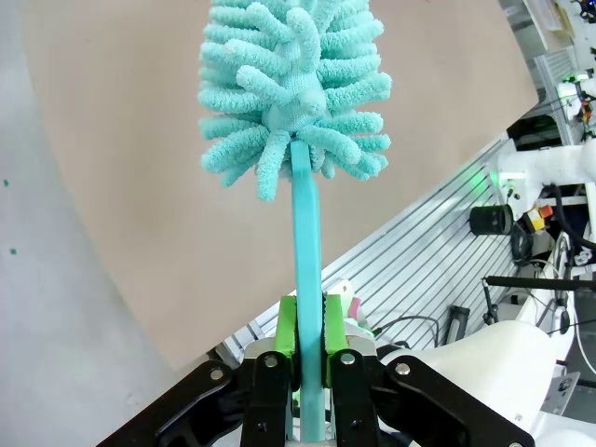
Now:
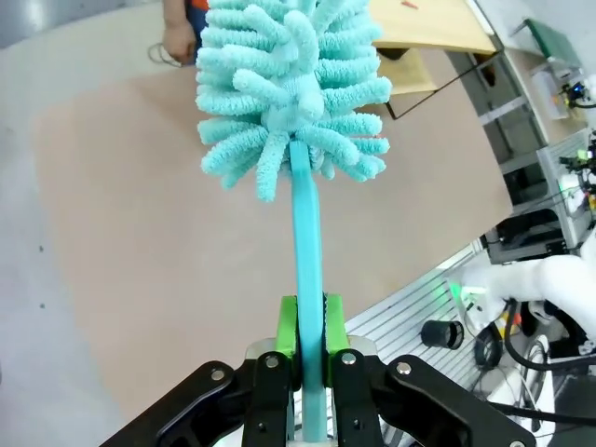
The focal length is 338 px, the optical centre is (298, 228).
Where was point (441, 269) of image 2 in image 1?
[476, 157]
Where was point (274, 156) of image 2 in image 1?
moved
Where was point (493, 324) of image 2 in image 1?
[526, 216]
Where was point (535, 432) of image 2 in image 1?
[563, 333]
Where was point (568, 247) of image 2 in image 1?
hidden
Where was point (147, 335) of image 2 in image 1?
[195, 218]
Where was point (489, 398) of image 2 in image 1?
[532, 292]
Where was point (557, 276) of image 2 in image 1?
out of view
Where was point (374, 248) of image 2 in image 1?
[444, 109]
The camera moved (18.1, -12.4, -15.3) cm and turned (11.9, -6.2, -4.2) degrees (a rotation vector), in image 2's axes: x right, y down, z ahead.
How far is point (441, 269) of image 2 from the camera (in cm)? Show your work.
In image 1: (476, 157)
Lens distortion: too large to triangulate
Depth ~ 98.1 cm
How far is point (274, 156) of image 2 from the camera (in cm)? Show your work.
In image 1: it moved, so can't triangulate
Depth ~ 12.1 cm
